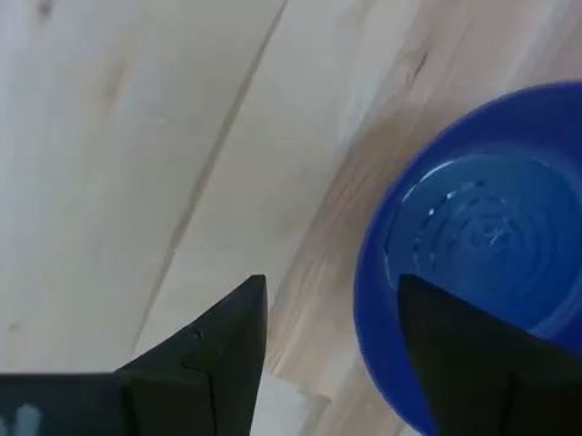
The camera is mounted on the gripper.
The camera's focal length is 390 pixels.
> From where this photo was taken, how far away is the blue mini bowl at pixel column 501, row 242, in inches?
Approximately 5.9 in
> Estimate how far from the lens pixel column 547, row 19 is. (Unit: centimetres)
Approximately 14.4 cm
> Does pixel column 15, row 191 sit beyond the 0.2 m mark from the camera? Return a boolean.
False
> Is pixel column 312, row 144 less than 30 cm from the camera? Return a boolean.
True
